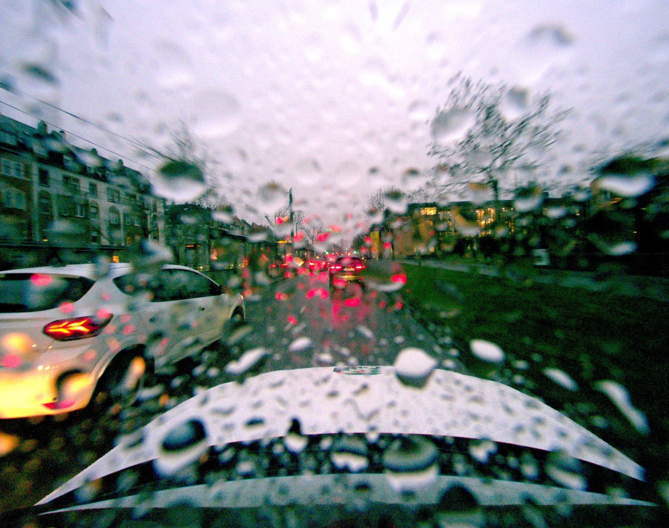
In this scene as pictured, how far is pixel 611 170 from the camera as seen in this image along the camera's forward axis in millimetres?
16655

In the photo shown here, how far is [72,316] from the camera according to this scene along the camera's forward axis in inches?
101

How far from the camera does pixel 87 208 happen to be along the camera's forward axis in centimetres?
4349

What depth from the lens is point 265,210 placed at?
2461 cm

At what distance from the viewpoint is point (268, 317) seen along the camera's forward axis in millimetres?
7605

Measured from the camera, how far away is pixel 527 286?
9473mm

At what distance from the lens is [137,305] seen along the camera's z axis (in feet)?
10.7

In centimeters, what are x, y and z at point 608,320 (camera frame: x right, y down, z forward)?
(498, 100, 499)

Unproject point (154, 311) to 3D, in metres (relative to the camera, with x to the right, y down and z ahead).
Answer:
(-2.02, 0.53, 3.45)

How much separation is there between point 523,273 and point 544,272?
1.09 meters

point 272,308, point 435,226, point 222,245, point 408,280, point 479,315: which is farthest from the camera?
point 435,226

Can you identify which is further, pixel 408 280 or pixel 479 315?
pixel 408 280

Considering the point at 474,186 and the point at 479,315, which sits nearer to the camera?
the point at 479,315

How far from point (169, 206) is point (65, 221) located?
2498cm

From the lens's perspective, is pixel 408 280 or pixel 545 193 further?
pixel 545 193

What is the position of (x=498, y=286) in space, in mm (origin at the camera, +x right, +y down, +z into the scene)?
(6095, 809, 10432)

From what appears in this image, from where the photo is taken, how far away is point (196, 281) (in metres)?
4.42

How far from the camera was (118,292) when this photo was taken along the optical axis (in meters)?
2.99

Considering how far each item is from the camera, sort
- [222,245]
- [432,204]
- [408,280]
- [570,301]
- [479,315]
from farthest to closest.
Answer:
[432,204], [408,280], [222,245], [570,301], [479,315]

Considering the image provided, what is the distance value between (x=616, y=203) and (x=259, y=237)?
2124cm

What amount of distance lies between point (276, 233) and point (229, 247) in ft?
35.4

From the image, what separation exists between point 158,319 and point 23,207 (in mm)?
48120

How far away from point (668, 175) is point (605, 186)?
3.02 metres
